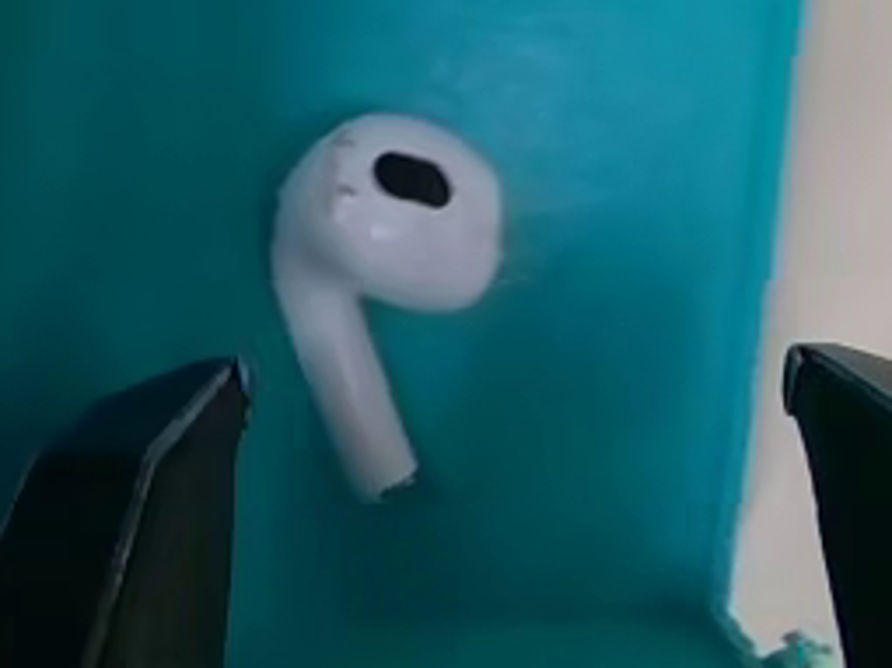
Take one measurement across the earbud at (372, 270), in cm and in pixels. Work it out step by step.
Real span ≈ 2.7 cm
Edges: (317, 405), (432, 127)
Apparent span = √((432 - 317)² + (405 - 127)²) = 301 px
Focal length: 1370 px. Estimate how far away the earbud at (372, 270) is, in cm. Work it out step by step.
Depth = focal length × real span / apparent span = 1370 × 2.7 / 301 = 12.3 cm
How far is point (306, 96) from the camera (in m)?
0.12
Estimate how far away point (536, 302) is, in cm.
12.9
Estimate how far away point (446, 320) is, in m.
0.13
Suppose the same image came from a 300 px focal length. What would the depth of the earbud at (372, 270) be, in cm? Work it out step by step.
Depth = focal length × real span / apparent span = 300 × 2.7 / 301 = 2.7 cm
